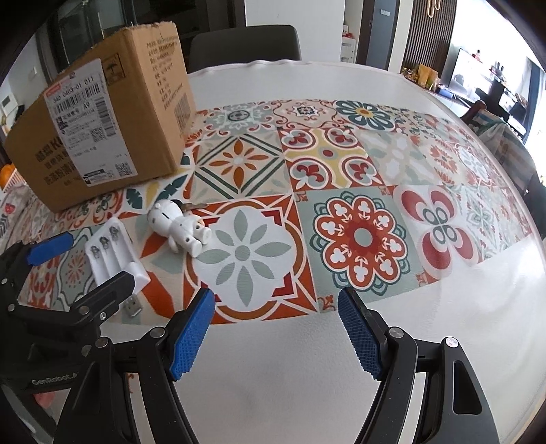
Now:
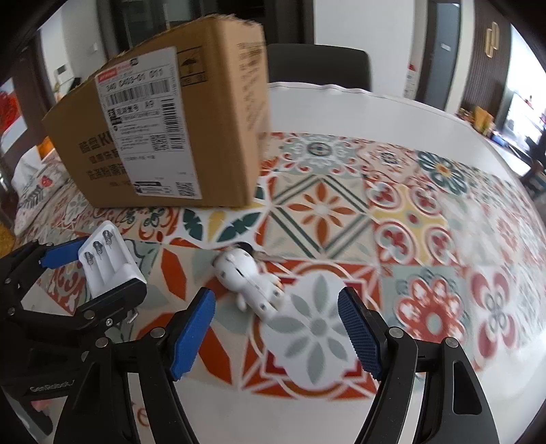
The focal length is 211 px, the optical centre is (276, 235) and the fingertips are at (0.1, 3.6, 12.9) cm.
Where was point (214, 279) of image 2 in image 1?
[153, 233]
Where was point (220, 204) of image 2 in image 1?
[153, 176]
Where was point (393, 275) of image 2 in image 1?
[309, 199]
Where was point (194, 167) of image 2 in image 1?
[126, 148]
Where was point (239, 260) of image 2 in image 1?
[165, 206]
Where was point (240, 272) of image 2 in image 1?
[166, 215]
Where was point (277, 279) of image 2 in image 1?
[201, 219]
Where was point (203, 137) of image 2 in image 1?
[129, 121]
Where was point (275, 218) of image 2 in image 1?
[199, 175]
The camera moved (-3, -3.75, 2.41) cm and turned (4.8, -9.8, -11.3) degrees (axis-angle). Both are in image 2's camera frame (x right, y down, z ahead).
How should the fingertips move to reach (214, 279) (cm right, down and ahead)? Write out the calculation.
In image 1: (153, 233)
Lens distortion: too large to triangulate
Depth ~ 15.1 cm
Right of the camera ~ -4.6 cm
Down from the camera ~ 3.3 cm
Offset = (right, down, depth) - fingertips = (-4.6, 3.3, 15.1) - (0.1, 3.6, 12.9) = (-4.7, -0.3, 2.2) cm
Between the fingers? no
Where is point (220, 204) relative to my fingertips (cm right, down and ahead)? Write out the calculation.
In image 1: (153, 176)
Lens distortion: too large to triangulate
Depth ~ 18.3 cm
Right of the camera ~ -5.0 cm
Down from the camera ~ -2.8 cm
Offset = (right, down, depth) - fingertips = (-5.0, -2.8, 18.3) - (0.1, 3.6, 12.9) = (-5.1, -6.4, 5.4) cm
Between the fingers? no
